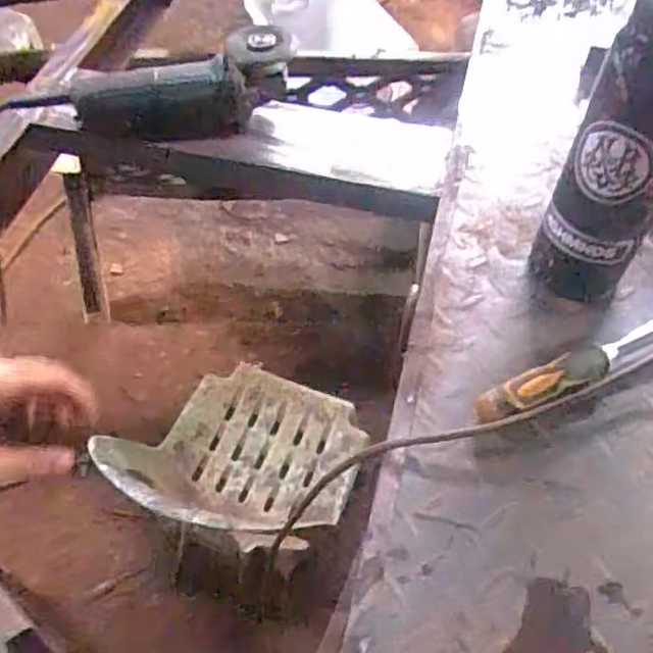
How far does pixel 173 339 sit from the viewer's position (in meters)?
1.884

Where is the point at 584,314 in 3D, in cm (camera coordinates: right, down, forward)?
(21.2, -1.0, 57.5)

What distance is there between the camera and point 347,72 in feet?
4.135

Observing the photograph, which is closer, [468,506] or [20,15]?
[468,506]

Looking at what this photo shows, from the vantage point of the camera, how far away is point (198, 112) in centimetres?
83.2

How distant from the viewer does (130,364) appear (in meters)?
1.829

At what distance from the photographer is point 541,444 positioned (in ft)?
1.616

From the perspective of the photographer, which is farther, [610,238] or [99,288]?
[99,288]

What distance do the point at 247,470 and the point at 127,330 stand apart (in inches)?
25.45

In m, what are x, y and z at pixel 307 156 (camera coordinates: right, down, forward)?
(-0.022, -0.197, 0.810)

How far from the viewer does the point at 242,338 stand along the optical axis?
187.8cm

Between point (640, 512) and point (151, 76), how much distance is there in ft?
2.244

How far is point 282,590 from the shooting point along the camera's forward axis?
145.8 cm

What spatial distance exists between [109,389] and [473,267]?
1352 mm

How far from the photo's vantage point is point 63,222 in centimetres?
203.4

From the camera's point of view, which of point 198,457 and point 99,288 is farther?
point 99,288

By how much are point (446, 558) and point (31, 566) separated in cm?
133.1

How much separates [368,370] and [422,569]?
138.5 centimetres

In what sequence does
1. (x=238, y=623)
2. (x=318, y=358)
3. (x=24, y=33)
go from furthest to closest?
(x=318, y=358), (x=24, y=33), (x=238, y=623)

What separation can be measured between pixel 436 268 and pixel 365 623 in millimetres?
302

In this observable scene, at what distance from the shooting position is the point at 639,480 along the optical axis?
0.481 metres

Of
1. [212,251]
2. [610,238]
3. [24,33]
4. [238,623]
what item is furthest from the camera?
[212,251]

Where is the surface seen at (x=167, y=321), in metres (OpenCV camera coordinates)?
(-0.432, -0.013, 1.900)
